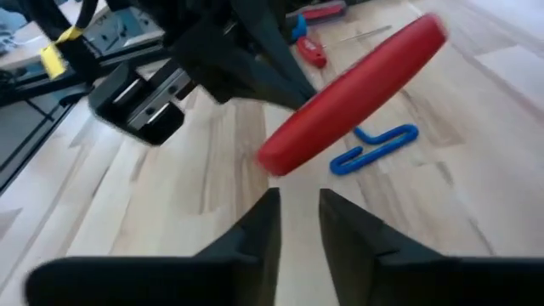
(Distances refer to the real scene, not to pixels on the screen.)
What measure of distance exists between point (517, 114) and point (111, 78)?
29.5 centimetres

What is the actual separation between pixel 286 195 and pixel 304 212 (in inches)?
0.85

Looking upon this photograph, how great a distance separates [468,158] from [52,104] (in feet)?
1.990

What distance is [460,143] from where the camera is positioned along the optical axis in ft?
0.689

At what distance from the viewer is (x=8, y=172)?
35.0 centimetres

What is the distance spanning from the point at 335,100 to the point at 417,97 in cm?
19.2

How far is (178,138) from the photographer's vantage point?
0.310 metres

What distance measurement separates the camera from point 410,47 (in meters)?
0.104

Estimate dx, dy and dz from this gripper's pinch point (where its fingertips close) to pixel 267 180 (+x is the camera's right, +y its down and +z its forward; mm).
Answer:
(-18, 4, 123)

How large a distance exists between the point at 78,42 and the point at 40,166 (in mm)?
251

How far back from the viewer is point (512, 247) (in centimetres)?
15.1

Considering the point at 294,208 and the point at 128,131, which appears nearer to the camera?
the point at 128,131

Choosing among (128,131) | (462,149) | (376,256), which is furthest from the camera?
(462,149)

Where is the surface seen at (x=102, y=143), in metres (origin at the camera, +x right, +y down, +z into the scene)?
(-0.223, -0.014, 0.348)

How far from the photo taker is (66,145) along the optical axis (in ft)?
1.201

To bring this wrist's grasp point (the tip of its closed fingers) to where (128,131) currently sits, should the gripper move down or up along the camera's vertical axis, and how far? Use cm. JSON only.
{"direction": "up", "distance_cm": 3.3}

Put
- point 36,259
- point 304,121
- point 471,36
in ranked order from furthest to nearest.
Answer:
point 471,36 > point 36,259 > point 304,121

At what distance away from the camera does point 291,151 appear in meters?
0.108

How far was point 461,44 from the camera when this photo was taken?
0.986 ft

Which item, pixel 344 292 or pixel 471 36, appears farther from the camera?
pixel 471 36

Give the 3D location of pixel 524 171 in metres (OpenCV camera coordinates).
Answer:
(0.165, 0.012, 0.181)

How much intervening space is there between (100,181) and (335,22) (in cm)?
39.0

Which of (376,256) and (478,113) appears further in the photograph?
(478,113)

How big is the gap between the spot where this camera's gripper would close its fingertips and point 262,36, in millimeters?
96

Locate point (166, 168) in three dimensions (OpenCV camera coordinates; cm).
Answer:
(-11.2, 1.5, 27.8)

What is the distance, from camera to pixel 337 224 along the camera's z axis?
0.081 m

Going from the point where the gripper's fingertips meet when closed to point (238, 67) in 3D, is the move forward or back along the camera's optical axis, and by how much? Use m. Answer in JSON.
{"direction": "forward", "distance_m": 0.042}
